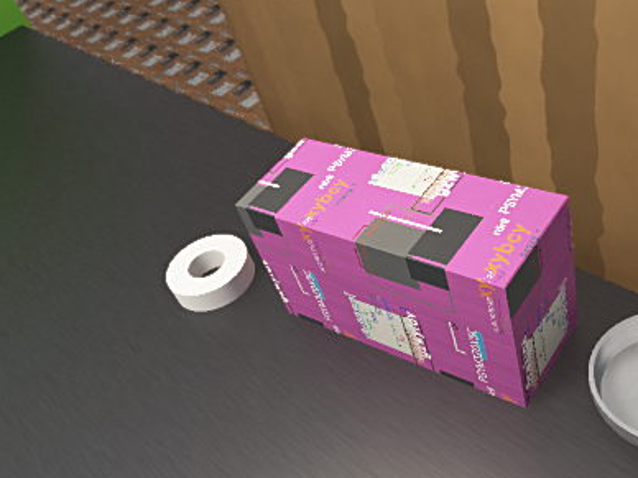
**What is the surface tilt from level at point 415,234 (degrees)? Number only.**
0

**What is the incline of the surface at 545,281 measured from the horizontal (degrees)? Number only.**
90

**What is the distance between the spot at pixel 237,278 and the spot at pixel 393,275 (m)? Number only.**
0.190

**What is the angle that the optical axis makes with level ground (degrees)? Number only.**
39

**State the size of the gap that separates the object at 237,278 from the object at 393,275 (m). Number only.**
0.052

